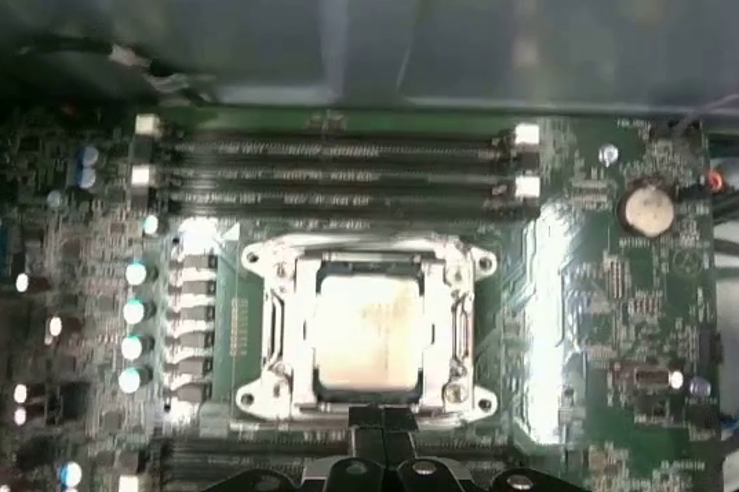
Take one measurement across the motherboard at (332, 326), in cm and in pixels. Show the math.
Actual size ~ 28.5 cm
Edges: (22, 326), (714, 326)
Size in pixels = 714 - 22 = 692 px
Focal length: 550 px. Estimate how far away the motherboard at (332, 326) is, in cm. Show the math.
Distance = focal length * actual size / size in pixels = 550 * 28.5 / 692 = 22.7 cm
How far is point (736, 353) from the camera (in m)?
0.236
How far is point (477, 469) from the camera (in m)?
0.213
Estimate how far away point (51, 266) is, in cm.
22.4
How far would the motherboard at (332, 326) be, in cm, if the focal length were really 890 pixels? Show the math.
Distance = focal length * actual size / size in pixels = 890 * 28.5 / 692 = 36.7 cm
